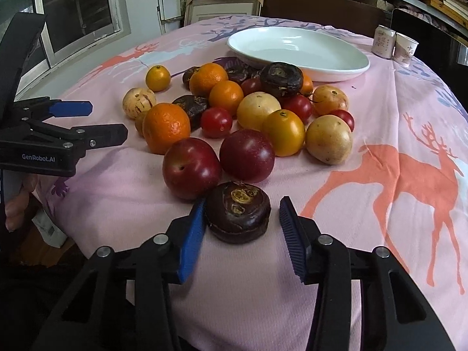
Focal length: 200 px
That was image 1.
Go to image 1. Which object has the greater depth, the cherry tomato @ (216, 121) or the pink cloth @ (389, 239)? The cherry tomato.
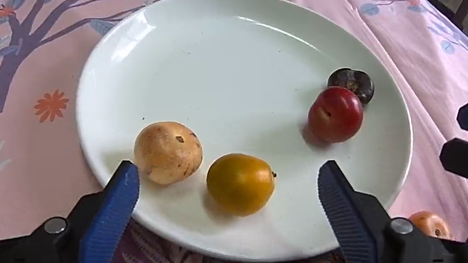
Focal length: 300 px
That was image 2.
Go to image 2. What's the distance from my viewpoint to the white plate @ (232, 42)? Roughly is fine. 290 millimetres.
